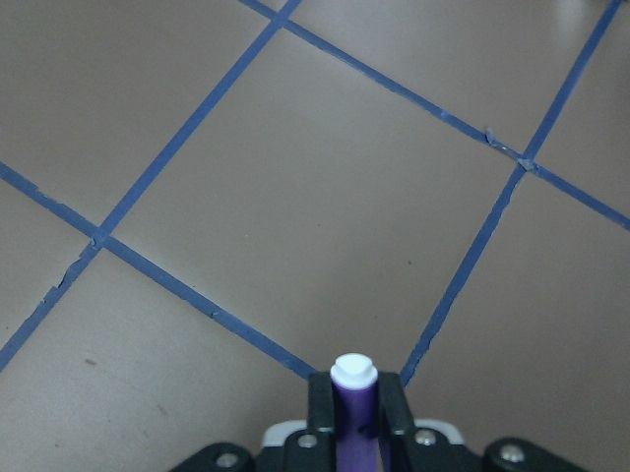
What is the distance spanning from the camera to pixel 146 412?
1.012 feet

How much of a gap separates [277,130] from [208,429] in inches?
9.07

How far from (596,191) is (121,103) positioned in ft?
1.300

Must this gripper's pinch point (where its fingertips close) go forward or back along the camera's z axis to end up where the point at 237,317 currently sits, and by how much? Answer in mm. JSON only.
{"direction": "forward", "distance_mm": 169}

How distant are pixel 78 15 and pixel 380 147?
28.4 centimetres

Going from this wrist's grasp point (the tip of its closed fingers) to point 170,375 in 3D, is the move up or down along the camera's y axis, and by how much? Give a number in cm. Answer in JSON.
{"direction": "down", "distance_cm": 3.9}

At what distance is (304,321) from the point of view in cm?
33.2

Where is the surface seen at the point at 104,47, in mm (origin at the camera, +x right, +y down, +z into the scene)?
(-181, -159, 383)

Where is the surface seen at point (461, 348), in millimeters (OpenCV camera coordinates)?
(104, 83, 334)

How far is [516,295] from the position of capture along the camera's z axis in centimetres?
34.7

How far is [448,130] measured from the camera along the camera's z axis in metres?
0.382

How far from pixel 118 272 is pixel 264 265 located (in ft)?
0.348

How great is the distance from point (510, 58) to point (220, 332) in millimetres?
342

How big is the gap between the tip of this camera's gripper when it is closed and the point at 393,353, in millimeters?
176

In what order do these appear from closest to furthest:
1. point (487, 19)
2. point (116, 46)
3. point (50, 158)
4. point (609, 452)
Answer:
point (609, 452) → point (50, 158) → point (116, 46) → point (487, 19)

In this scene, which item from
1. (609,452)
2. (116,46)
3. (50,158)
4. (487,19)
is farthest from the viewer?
(487,19)

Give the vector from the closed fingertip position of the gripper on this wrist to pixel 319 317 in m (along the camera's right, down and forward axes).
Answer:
(-0.012, 0.002, 0.173)

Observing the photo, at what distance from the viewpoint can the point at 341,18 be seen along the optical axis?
40.7cm

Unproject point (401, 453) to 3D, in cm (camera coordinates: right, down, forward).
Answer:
(2.1, 5.7, 11.8)

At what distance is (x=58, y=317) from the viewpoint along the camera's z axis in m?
0.322

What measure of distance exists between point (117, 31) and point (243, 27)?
0.351ft

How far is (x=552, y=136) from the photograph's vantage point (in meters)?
0.387

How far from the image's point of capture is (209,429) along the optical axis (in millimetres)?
308

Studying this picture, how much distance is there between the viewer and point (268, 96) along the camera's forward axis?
0.380m

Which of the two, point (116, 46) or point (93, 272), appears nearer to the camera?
point (93, 272)

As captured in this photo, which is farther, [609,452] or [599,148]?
[599,148]

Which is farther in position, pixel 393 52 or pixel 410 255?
pixel 393 52
